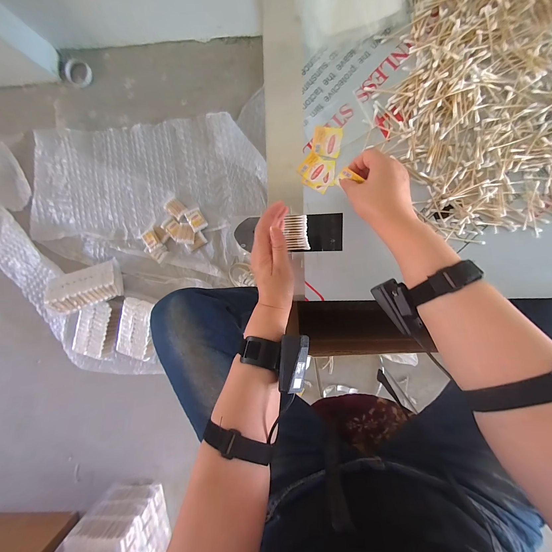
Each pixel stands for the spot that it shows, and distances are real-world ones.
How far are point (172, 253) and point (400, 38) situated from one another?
80.8 centimetres

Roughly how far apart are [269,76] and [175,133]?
1.947 ft

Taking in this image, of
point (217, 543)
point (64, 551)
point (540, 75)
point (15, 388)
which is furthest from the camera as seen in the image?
point (15, 388)

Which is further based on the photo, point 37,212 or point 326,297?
point 37,212

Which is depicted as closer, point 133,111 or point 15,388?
point 133,111

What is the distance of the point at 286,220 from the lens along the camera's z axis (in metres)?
0.419

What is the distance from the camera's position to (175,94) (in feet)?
2.815

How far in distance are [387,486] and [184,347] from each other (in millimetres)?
334

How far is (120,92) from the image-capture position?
866 millimetres

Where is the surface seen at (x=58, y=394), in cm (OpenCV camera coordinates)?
(-97.4, 53.2, 112.9)

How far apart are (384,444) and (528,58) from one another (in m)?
0.648

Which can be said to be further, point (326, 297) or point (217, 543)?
point (326, 297)

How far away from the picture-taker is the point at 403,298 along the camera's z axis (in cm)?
30.4

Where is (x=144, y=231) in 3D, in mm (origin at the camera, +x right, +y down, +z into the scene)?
(-466, -157, 896)

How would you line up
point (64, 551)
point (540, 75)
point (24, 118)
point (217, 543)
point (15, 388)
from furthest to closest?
1. point (15, 388)
2. point (24, 118)
3. point (64, 551)
4. point (540, 75)
5. point (217, 543)

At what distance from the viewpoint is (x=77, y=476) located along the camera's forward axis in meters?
1.039

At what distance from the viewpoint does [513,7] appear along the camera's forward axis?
0.352 metres

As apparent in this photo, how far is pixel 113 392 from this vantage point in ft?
3.852

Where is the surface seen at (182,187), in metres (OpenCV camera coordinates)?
(-0.327, -0.310, 0.881)

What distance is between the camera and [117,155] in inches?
34.52

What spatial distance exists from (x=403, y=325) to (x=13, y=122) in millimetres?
1397

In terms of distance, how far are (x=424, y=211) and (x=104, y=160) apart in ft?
3.302

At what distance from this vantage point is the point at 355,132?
39.6 cm
